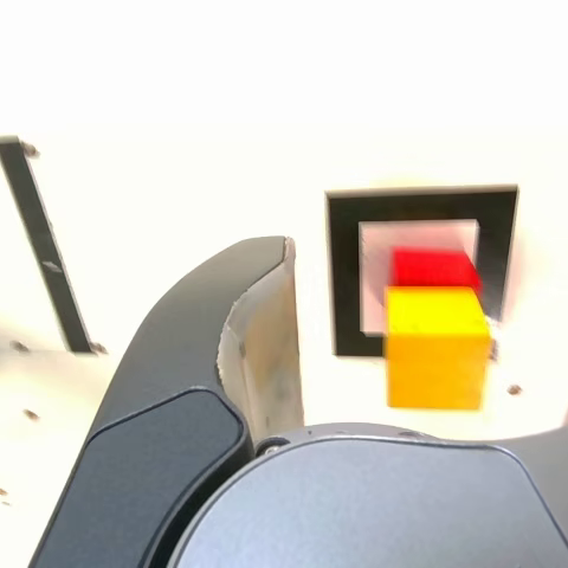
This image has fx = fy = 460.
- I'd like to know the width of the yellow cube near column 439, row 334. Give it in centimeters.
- 4.2 cm.
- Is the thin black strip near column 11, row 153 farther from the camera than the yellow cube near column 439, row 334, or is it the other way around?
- The thin black strip.
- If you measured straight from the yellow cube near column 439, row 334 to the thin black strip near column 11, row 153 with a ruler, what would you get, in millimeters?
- 256 mm.
